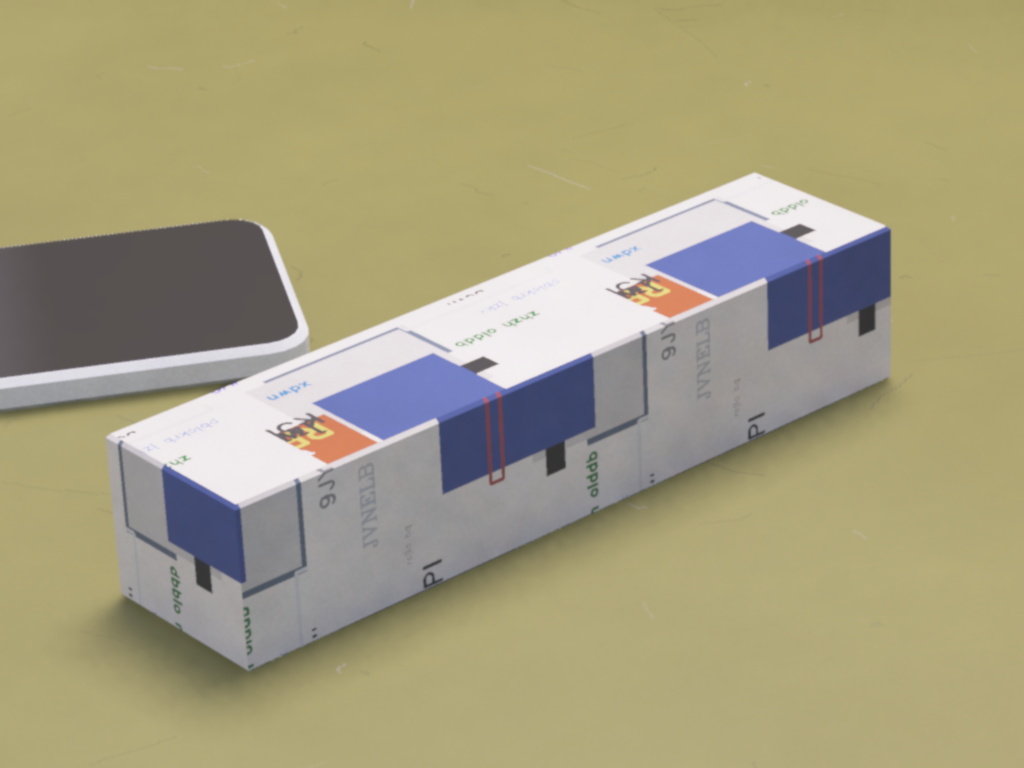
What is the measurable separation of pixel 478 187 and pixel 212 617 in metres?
0.227

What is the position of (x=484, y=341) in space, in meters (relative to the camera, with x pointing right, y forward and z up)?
(-0.006, 0.800, 0.009)

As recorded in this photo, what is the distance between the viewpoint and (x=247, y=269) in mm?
905

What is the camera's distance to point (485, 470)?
30.84 inches

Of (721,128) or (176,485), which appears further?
(721,128)

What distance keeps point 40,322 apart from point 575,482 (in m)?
0.149

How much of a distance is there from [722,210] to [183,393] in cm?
12.7

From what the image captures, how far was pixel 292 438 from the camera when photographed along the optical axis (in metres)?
0.765

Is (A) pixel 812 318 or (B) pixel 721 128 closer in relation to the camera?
(A) pixel 812 318

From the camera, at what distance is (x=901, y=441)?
0.833 m

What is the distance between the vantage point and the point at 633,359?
802 mm

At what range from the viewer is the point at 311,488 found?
75.3 centimetres

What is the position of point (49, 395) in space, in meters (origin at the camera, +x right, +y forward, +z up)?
(-0.102, 0.862, -0.003)

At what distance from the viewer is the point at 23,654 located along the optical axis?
76.8cm

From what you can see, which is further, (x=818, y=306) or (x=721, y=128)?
(x=721, y=128)

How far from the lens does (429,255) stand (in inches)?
36.50

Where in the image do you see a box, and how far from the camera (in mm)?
(495, 416), 780 mm

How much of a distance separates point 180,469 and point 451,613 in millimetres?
63
